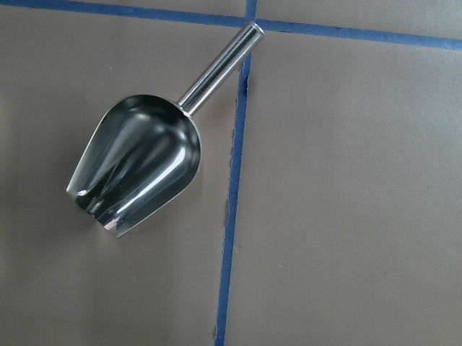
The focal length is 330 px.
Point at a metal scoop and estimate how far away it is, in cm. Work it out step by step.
Pixel: (140, 158)
Edge pixels: (85, 210), (263, 33)
Apparent size = sqrt((263 - 85)**2 + (210 - 33)**2) = 251 px
Real size ~ 23.3 cm
Distance from the camera = focal length * real size / apparent size = 330 * 23.3 / 251 = 30.6 cm
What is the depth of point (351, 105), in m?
0.338
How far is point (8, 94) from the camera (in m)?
0.331
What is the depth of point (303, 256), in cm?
34.9
